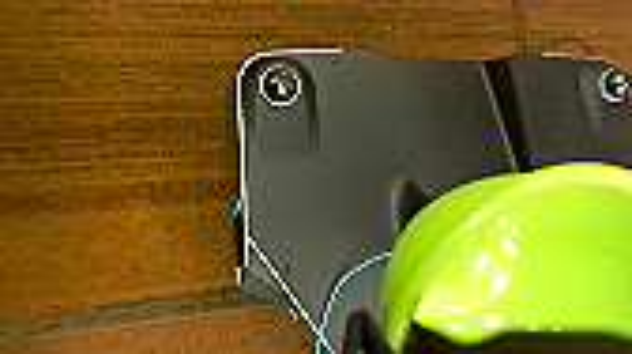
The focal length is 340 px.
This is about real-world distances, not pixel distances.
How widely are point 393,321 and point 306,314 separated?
11.75 inches

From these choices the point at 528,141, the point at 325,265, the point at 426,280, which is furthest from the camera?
the point at 528,141

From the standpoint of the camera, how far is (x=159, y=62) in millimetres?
543

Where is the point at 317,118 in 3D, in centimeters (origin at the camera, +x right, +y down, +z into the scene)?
(0.3, -7.8, 45.5)

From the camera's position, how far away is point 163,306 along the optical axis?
0.53 metres

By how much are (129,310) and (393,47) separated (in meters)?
0.61

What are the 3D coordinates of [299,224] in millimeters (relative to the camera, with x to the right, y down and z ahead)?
(-21, 58, 421)

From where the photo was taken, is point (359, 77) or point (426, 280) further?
point (359, 77)

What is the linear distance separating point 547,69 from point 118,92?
0.70 m

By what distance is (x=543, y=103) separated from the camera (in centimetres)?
53.4

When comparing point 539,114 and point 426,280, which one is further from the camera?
point 539,114

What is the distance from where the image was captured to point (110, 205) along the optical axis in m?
0.55

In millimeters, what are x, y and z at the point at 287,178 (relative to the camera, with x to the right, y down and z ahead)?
(-35, 2, 432)

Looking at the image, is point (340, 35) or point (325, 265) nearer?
point (325, 265)

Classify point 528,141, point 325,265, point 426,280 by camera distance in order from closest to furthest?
1. point 426,280
2. point 325,265
3. point 528,141

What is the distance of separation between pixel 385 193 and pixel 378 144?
2.67 inches

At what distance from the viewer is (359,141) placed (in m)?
0.46

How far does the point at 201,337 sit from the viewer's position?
546 mm

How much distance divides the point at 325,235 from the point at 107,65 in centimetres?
48.9

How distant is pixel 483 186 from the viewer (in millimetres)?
128

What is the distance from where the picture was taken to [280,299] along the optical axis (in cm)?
40.7

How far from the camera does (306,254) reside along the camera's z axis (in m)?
0.41

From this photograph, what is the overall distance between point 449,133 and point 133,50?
0.54m
